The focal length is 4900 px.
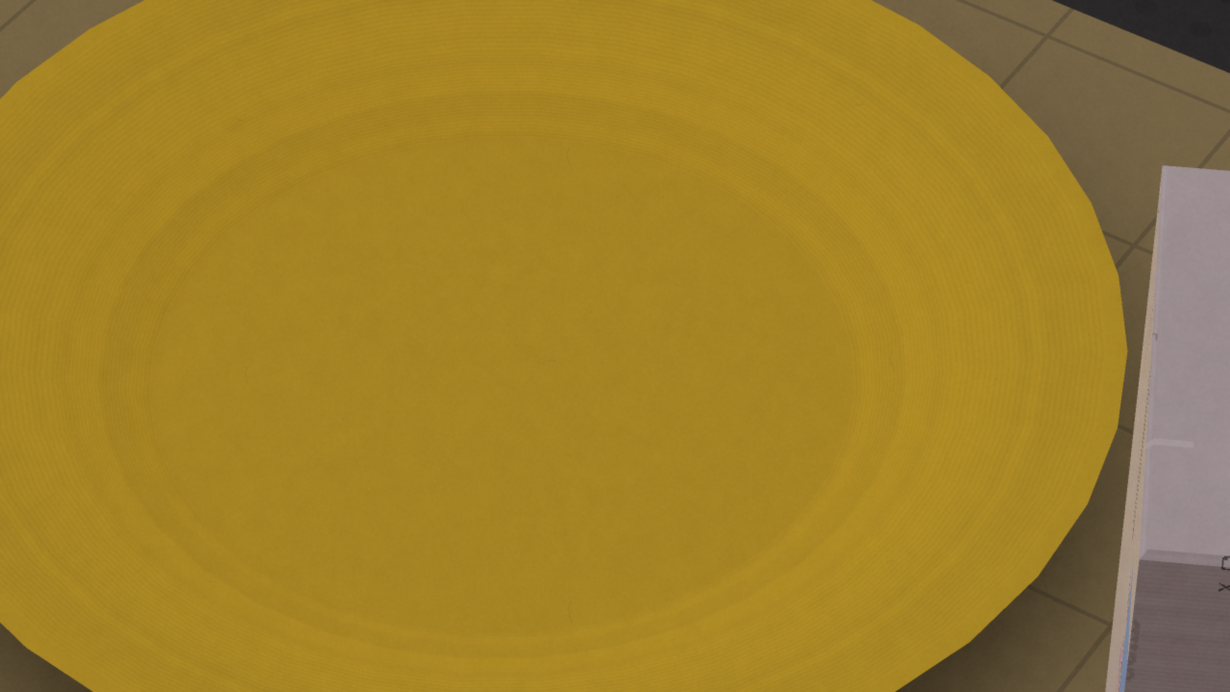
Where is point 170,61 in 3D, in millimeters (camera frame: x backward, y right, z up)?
(-802, -73, 46)

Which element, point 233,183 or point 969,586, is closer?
point 969,586

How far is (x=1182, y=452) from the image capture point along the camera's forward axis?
49.7 cm

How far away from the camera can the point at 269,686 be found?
70.6 cm

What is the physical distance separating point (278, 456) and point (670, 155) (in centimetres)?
9.1

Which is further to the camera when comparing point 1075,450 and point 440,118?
point 440,118

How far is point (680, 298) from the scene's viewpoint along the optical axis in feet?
2.55

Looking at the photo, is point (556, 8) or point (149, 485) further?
point (556, 8)

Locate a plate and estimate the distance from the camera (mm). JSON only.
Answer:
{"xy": [534, 348], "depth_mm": 768}

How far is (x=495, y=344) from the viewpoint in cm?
76.9

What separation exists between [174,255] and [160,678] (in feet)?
0.32

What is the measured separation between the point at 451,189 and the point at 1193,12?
132.6 centimetres

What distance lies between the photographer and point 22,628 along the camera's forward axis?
0.71m

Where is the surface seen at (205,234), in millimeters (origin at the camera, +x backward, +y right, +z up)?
(-785, -66, 18)

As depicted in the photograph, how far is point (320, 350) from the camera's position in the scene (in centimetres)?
76.8

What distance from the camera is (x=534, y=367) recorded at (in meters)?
0.77

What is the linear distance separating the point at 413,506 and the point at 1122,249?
12.8cm

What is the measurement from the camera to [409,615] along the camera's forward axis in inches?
28.65
